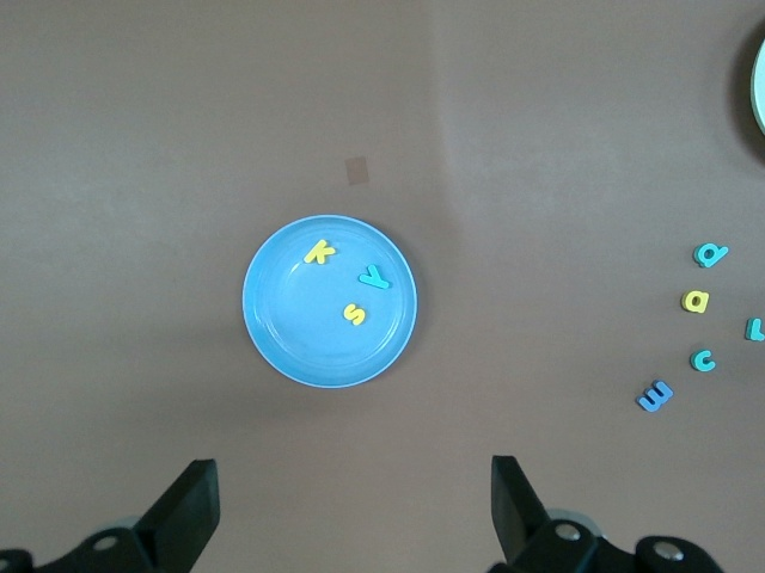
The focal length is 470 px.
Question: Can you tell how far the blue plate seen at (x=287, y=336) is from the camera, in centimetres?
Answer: 54.6 cm

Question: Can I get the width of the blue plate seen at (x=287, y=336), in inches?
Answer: 7.8 in

